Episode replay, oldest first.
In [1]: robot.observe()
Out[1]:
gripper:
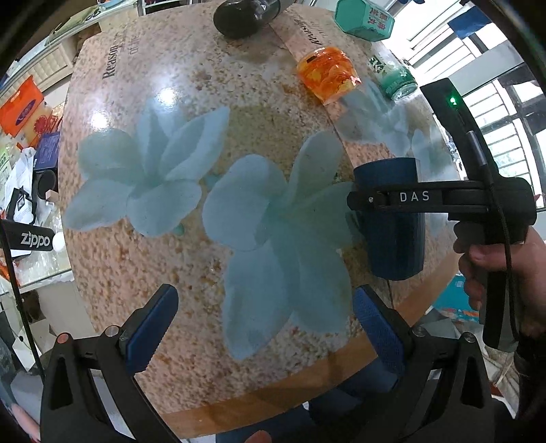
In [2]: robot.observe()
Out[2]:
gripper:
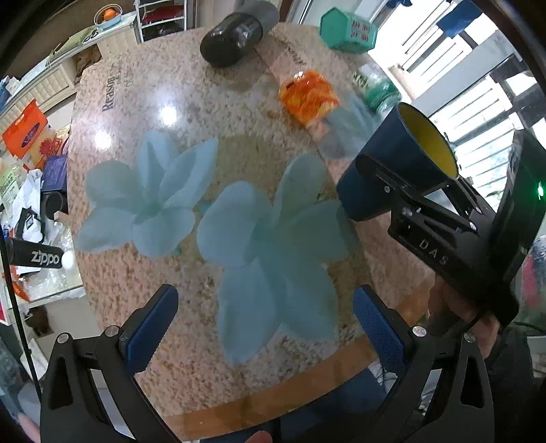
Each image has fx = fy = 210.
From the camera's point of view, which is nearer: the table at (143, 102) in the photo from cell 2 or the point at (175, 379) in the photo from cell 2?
It's the point at (175, 379) in the photo from cell 2.
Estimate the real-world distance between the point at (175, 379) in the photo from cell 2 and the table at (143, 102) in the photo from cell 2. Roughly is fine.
It's about 34 cm.
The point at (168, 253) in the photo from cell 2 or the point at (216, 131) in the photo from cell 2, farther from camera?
It's the point at (216, 131) in the photo from cell 2.
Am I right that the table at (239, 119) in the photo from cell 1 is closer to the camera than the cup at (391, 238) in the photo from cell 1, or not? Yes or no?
no
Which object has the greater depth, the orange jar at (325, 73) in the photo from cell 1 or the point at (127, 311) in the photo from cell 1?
That would be the orange jar at (325, 73) in the photo from cell 1.
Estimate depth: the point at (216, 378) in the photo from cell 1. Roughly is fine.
That's 16 cm.
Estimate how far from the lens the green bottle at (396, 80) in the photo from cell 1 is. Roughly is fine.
About 22 cm from the camera.
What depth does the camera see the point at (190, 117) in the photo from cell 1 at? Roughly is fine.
Roughly 18 cm.
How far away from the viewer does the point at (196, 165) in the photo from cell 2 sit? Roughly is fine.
Estimated at 21 cm.
